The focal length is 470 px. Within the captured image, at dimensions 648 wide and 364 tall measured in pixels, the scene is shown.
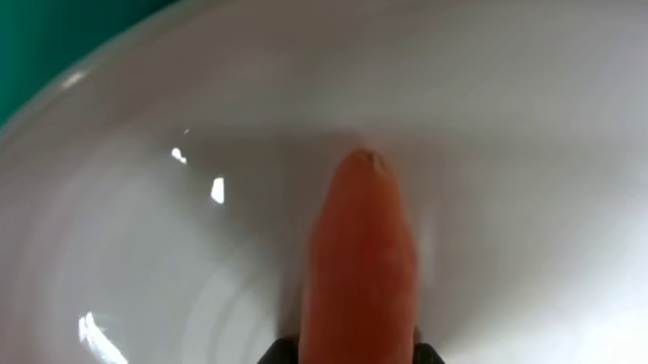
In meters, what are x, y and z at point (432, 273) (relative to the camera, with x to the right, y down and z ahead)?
(0.020, 0.017, 0.085)

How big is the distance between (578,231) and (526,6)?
0.041 metres

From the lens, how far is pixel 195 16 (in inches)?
2.47

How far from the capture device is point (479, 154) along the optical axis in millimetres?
74

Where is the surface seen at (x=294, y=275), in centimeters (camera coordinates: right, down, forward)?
(-0.5, 1.7, 8.5)

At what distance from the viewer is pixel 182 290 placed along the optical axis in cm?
8.6

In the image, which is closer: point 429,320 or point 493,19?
point 493,19

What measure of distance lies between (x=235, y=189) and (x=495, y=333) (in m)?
0.062

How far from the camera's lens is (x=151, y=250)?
0.082 meters

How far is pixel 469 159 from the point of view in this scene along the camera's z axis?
0.244 ft

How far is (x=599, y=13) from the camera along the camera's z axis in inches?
2.50

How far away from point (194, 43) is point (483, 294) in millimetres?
68

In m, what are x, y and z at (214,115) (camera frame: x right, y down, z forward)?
(-0.016, -0.010, 0.070)

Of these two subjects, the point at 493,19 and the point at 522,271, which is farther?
the point at 522,271

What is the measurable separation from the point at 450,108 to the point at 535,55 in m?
0.014

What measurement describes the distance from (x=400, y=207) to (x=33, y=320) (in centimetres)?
6.9

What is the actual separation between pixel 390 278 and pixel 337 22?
41 millimetres

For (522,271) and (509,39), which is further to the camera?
(522,271)

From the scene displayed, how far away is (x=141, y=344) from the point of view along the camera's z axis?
9.3 cm

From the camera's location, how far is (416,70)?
0.068 meters

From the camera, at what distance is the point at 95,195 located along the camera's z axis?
0.076 meters
